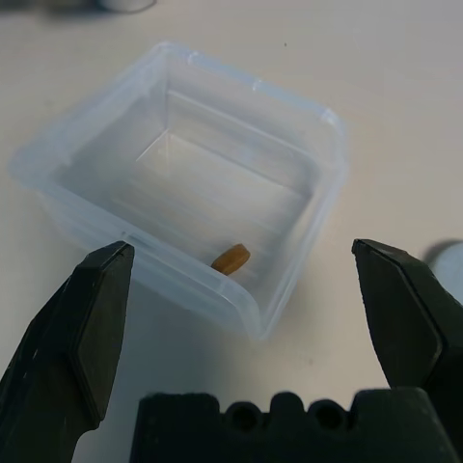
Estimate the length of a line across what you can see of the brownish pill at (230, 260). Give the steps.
Real size ~ 1.8 cm
Edges: (218, 271), (246, 248)
Size in the image = sqrt((246 - 218)**2 + (271 - 248)**2) = 36 px
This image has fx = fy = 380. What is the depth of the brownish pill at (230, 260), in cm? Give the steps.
Distance = focal length * real size / size in the image = 380 * 1.8 / 36 = 19.0 cm
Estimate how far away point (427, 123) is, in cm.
24.2
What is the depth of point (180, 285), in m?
0.18
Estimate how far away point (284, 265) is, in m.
0.19
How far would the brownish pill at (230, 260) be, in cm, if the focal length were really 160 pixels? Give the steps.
Distance = focal length * real size / size in the image = 160 * 1.8 / 36 = 8.0 cm
